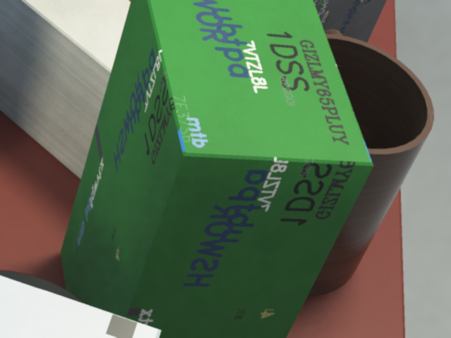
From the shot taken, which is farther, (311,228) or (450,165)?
(450,165)

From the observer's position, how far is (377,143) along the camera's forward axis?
595mm

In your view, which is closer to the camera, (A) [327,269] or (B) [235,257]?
(B) [235,257]

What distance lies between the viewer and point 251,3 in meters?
0.46

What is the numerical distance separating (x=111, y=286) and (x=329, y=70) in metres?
0.12

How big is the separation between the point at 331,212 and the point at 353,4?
246 millimetres

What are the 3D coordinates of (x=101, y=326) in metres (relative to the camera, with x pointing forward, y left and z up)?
(0.275, 0.027, -0.034)

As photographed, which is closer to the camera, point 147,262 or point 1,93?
point 147,262

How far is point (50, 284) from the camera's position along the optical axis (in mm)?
423

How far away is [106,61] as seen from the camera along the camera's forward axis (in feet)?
1.82

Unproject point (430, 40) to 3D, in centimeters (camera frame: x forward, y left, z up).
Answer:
(218.0, -35.1, 22.1)

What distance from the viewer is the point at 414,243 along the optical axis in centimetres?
182.1

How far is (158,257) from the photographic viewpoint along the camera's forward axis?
0.43m

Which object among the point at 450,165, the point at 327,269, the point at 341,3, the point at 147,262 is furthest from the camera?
the point at 450,165

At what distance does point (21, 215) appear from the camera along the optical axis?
0.57 metres

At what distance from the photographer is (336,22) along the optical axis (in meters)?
0.65

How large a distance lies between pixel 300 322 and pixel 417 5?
1.73 metres

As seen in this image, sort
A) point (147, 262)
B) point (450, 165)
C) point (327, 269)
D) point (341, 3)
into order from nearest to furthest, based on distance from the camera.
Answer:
point (147, 262) < point (327, 269) < point (341, 3) < point (450, 165)

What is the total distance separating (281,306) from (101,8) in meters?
0.19

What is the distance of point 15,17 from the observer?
579 mm

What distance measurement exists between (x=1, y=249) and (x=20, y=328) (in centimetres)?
29.4

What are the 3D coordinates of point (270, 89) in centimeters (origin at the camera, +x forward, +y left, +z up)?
(42.9, -1.5, 2.7)

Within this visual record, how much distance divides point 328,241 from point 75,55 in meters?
0.17
